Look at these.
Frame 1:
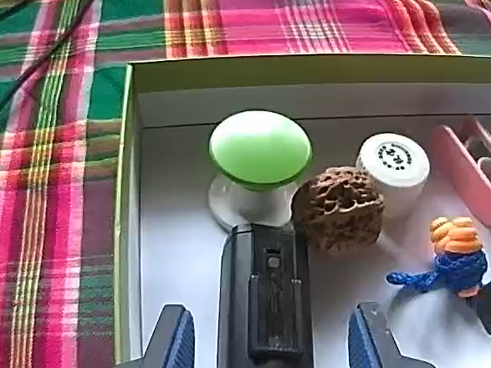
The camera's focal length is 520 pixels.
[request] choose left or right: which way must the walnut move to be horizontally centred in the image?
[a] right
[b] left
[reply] b
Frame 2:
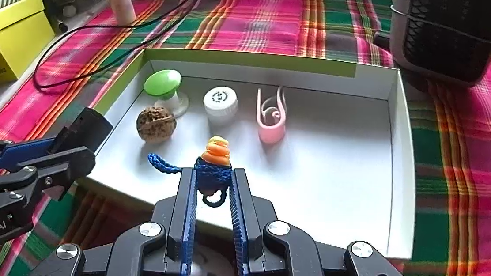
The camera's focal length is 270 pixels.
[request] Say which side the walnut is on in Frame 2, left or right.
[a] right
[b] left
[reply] b
